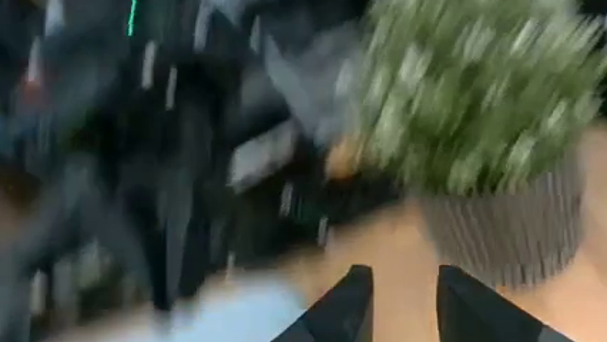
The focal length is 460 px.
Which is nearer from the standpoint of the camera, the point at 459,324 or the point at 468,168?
the point at 459,324

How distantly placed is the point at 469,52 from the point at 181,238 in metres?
0.19

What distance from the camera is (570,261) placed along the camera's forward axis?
332mm

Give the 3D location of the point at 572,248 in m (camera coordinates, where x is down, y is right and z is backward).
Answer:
(0.059, 0.205, -0.325)

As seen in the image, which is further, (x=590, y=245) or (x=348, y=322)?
(x=590, y=245)

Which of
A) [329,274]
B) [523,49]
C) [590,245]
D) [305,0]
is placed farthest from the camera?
[305,0]

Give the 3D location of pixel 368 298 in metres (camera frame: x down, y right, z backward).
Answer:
(0.024, 0.012, -0.084)

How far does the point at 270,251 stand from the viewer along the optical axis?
1.598ft

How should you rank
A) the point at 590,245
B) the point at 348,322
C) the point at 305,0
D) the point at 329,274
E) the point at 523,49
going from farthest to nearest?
the point at 305,0 > the point at 329,274 > the point at 590,245 > the point at 523,49 > the point at 348,322

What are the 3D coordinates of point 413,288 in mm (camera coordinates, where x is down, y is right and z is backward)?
(102, 96, -387)

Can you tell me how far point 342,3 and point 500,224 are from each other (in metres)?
0.53

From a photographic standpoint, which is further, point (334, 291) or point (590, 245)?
point (590, 245)

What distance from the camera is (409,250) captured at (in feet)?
1.38

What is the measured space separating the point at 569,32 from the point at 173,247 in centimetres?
25.2

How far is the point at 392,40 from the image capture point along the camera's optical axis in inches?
9.95

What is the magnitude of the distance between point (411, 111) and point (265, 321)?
27.0 cm

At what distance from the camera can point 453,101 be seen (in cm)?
23.4

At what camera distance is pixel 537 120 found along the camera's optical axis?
0.781 feet

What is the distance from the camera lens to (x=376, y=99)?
25.9 cm

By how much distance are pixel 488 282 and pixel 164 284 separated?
0.775 feet

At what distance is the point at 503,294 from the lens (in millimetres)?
340

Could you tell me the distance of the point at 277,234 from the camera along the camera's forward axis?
19.17 inches

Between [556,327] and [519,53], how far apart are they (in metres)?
0.20
